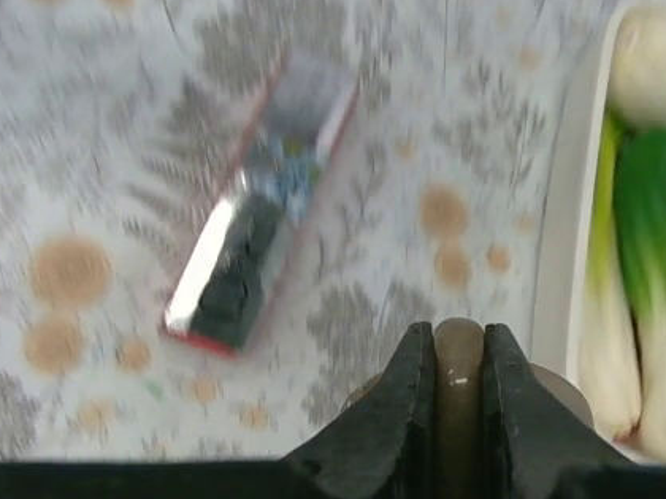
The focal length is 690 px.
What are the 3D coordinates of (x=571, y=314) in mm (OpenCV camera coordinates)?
(149, 41, 412)

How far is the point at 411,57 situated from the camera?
506 millimetres

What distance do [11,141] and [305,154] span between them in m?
0.16

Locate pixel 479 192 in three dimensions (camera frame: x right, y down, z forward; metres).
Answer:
(0.110, -0.043, 0.503)

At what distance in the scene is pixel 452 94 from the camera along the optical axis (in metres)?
0.51

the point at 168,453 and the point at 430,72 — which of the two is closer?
the point at 168,453

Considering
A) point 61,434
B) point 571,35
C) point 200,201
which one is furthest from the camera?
point 571,35

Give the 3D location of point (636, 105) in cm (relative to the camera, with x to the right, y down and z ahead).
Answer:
(22.8, -10.9, 48.5)

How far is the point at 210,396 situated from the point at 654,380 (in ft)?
0.97

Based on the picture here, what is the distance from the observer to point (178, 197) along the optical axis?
0.44m

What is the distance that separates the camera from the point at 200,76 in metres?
0.46

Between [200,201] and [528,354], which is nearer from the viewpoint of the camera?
[200,201]

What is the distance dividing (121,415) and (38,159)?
0.15m

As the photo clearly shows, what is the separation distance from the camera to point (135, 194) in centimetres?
43.0

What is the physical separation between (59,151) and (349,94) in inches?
6.65

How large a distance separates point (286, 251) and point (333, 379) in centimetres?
9.3

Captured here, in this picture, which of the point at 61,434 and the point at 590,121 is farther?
the point at 590,121

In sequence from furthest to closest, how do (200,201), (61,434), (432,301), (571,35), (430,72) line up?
(571,35)
(430,72)
(432,301)
(200,201)
(61,434)

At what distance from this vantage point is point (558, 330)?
1.402ft

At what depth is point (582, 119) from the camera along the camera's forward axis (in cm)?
46.5

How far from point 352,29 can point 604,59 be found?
181mm

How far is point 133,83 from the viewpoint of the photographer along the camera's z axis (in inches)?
17.41

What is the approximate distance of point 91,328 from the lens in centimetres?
41.0
